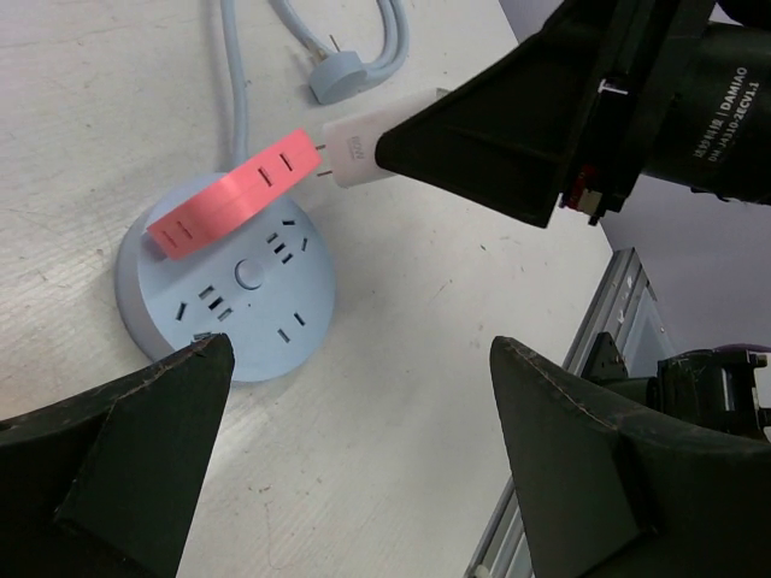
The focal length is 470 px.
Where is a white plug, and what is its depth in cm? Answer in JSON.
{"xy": [352, 137], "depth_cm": 20.8}
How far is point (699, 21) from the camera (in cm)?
14.4
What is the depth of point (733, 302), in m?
0.644
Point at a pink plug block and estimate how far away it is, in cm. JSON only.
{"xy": [210, 216], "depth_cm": 15.9}
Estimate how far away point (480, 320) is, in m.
0.391
